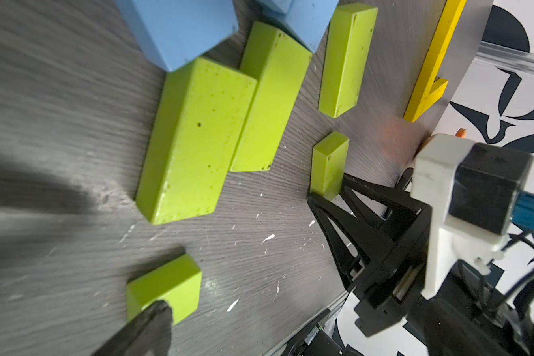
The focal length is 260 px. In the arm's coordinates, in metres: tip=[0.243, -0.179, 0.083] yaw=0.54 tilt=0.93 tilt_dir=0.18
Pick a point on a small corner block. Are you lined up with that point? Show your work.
Small corner block: pixel (171, 285)
Spot straight below the gripper: (179, 213)
Error right in the picture ≈ -0.020 m
Error up in the picture ≈ -0.020 m
Picture right, in the arm's axes = (cos(yaw), sin(yaw)) = (cos(0.54), sin(0.54)) = (0.858, 0.514)
Picture up, in the arm's axes = (-sin(yaw), cos(yaw)) = (-0.514, 0.858)
Move = error right * picture right + error up * picture up = -0.020 * (0.858, 0.514) + (-0.020) * (-0.514, 0.858) = (-0.007, -0.027) m
New position = tip + move = (0.243, -0.179) + (-0.007, -0.027) = (0.236, -0.206) m
Length of the move = sqrt((-0.007)^2 + (-0.027)^2) = 0.028 m
Lined up (within 0.02 m)? 0.028 >= 0.02, so no
